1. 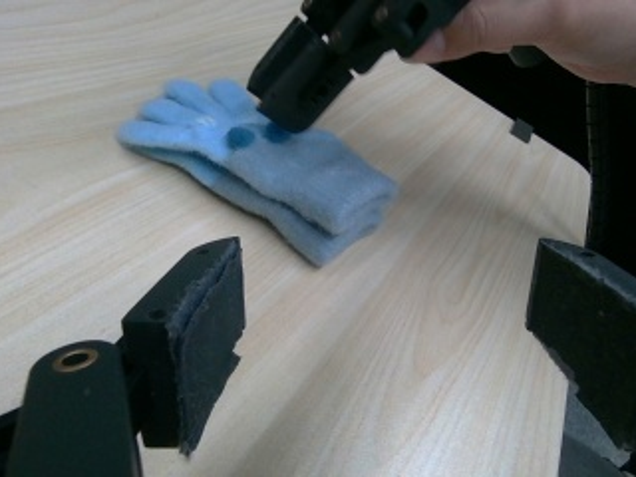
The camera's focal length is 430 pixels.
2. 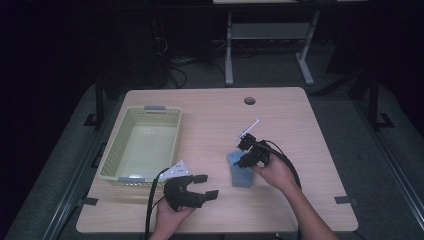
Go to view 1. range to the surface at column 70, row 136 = 20.9 cm
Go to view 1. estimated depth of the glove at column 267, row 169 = 20.0 cm
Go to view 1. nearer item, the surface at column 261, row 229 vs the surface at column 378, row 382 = the surface at column 378, row 382
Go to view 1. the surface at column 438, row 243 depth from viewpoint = 24.9 cm
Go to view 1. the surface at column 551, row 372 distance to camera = 20.6 cm
